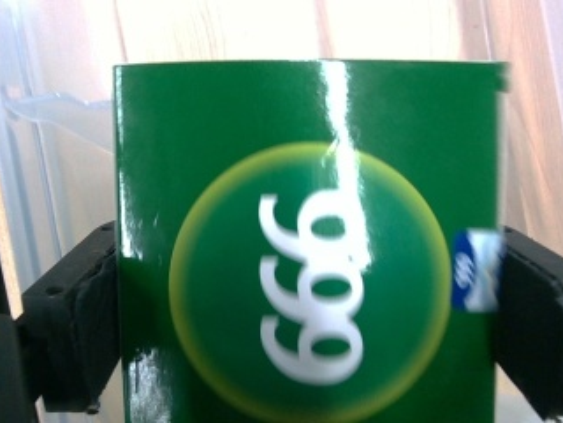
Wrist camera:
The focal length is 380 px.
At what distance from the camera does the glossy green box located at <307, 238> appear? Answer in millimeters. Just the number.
69
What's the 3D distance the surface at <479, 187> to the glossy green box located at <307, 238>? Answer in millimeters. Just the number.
34
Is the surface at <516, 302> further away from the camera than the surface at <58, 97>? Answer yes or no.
No.
